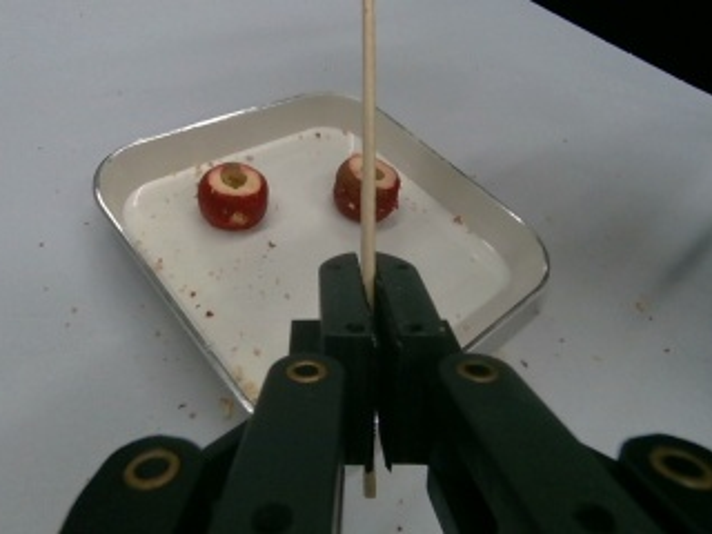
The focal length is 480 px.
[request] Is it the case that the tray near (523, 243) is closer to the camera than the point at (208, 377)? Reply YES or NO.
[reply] NO
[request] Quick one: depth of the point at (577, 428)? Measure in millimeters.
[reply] 182 millimeters
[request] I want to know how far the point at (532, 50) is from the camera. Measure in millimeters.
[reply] 412 millimeters
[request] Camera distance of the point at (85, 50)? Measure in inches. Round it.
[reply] 10 inches
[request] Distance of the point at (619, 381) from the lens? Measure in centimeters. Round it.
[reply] 20 centimeters
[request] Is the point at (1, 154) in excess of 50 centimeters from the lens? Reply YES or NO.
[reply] NO
